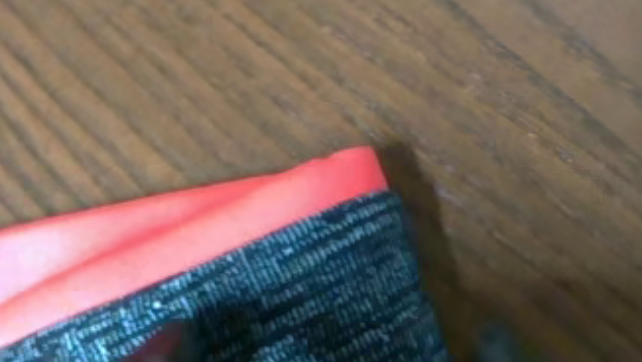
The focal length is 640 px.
Operator: Camera-to-point at (136, 268) range?
Robot: about 115 millimetres
Operator: Camera-to-point at (233, 270) range?
Robot: about 108 millimetres
Operator: Camera-to-point at (280, 361) range?
Robot: about 80 millimetres
Operator: Camera-to-point at (558, 301) range?
Robot: about 118 millimetres
Operator: Camera-to-point at (442, 32) range?
Robot: about 133 millimetres
Operator: Camera-to-point at (205, 87) range?
Robot: about 137 millimetres
Operator: What is the distance between the camera and the point at (245, 256)?
Robot: about 109 millimetres
